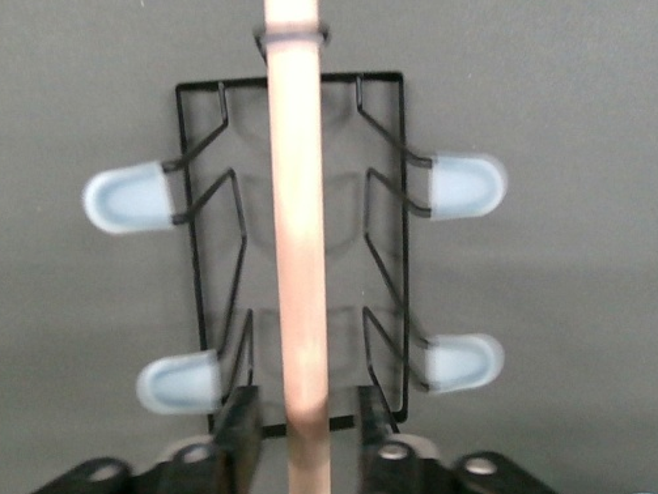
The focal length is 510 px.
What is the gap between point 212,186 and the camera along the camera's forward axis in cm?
30.8

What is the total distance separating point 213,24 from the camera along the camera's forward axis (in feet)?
0.949

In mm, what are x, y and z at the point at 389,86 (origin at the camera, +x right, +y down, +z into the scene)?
(37, -97, 307)

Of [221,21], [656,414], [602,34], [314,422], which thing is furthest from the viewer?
[656,414]

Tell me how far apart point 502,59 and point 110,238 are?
0.867 ft

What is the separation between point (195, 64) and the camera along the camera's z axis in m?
0.293

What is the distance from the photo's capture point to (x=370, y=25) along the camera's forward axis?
0.297 meters

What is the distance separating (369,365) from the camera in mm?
345

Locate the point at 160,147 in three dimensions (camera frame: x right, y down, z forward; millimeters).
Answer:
(-100, -59, 301)

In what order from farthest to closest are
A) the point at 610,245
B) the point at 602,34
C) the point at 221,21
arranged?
the point at 610,245 > the point at 602,34 > the point at 221,21

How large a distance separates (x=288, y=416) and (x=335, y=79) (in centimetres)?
20.9

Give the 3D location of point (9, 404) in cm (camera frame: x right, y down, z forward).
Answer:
(-20.6, 10.2, 32.9)

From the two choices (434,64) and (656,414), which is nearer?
(434,64)

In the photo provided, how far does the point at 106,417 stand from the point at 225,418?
0.240m

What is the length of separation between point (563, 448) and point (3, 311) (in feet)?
1.309

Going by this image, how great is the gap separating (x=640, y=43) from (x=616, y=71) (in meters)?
0.022

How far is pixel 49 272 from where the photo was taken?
312 millimetres

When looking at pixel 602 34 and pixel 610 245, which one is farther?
pixel 610 245

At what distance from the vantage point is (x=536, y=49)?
308 millimetres

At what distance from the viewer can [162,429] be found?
34.3 cm

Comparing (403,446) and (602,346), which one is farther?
(602,346)

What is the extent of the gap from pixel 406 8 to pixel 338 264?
0.527 ft

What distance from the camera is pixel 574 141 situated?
32.4 centimetres
